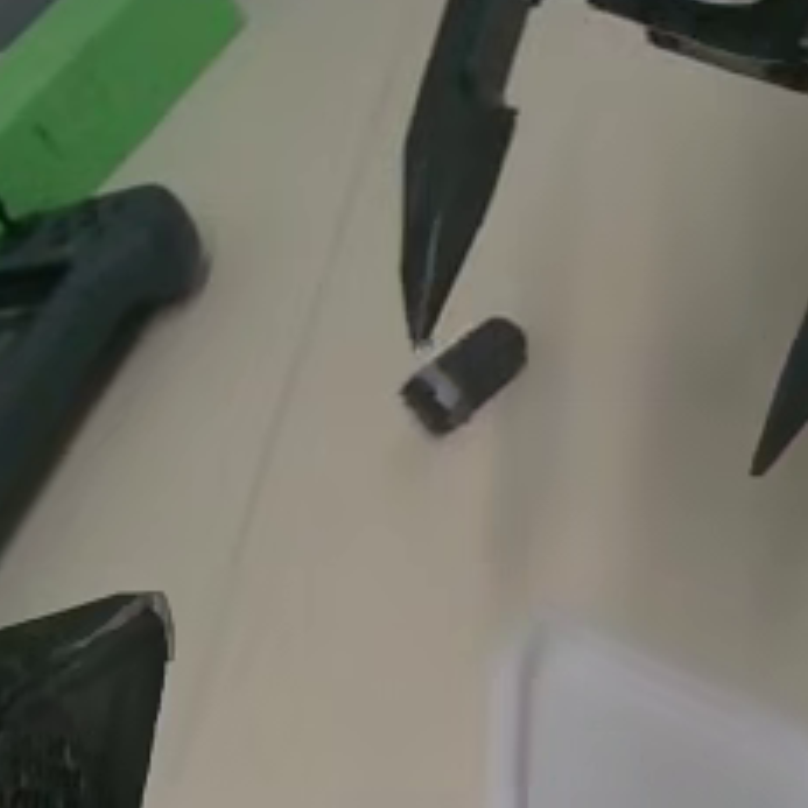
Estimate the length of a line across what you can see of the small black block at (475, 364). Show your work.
Real span ≈ 4.1 cm
Edge pixels: (418, 416), (520, 326)
Span in pixels = √((520 - 418)² + (416 - 326)²) = 136 px
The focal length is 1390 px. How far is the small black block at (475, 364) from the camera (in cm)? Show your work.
Depth = focal length × real span / span in pixels = 1390 × 4.1 / 136 = 41.9 cm
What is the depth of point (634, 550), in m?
0.360
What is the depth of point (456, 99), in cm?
26.1
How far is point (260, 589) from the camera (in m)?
0.411
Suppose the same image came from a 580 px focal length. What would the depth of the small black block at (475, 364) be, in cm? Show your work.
Depth = focal length × real span / span in pixels = 580 × 4.1 / 136 = 17.5 cm
